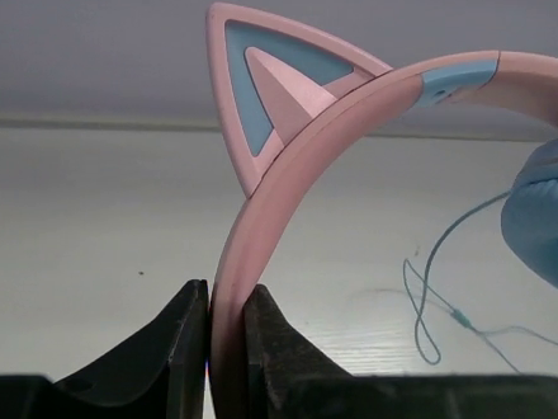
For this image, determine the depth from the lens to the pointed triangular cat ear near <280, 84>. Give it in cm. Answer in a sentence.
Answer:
The pointed triangular cat ear near <280, 84> has a depth from the camera of 13.7cm.
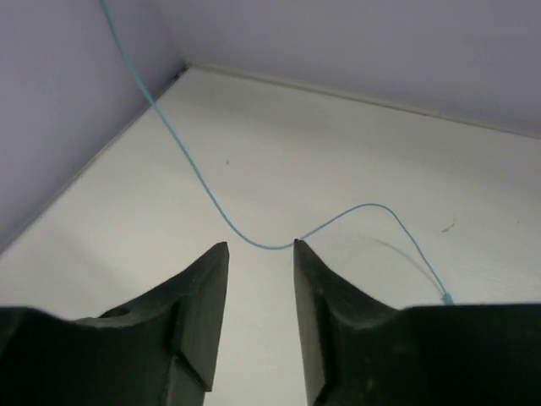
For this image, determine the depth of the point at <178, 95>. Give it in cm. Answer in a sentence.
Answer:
The point at <178, 95> has a depth from the camera of 76.5cm.
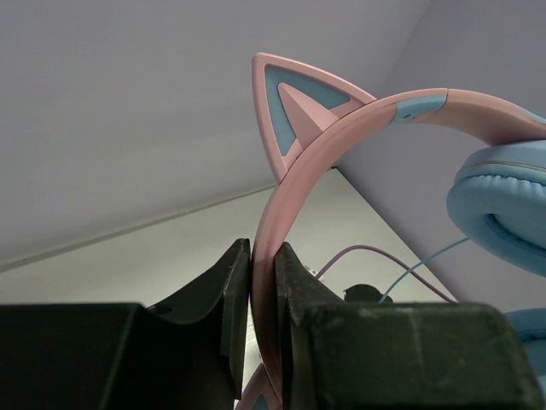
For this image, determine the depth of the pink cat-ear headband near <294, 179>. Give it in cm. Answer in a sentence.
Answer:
The pink cat-ear headband near <294, 179> has a depth from the camera of 13.1cm.
